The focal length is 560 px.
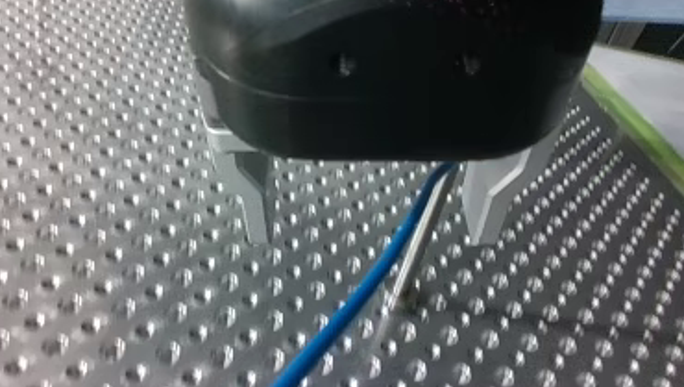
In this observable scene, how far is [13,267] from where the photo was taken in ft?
0.749

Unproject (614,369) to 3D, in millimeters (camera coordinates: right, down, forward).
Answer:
(126, 81, 262)

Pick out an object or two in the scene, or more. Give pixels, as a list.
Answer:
- blue cable (346, 310)

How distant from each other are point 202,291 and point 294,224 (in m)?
0.068

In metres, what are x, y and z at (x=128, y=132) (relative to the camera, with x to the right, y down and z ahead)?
(-0.125, -0.036, 0.328)

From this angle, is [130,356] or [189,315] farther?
[189,315]

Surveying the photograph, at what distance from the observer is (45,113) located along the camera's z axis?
0.322 meters

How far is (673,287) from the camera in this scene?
32.7 centimetres

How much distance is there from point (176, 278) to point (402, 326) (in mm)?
103

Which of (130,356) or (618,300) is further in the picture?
(618,300)

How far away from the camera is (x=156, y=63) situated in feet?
1.344

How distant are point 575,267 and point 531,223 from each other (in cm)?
4.0

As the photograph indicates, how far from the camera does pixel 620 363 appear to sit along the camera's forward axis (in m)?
0.266

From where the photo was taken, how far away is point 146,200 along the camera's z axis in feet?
0.921

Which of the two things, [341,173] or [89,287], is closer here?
[89,287]

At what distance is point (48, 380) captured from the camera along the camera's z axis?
192 millimetres

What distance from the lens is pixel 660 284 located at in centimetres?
32.7

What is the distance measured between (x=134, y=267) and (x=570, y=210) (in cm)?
27.4
